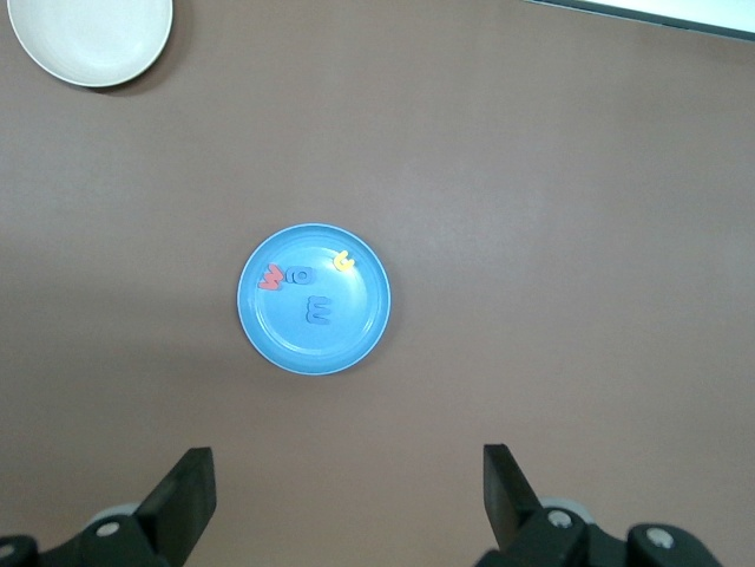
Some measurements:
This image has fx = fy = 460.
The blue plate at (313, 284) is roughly 19.7 centimetres across.
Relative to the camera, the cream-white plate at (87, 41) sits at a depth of 58.2 centimetres.
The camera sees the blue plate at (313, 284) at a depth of 61.0 centimetres.
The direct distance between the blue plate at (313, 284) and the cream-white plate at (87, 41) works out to 42.4 centimetres.
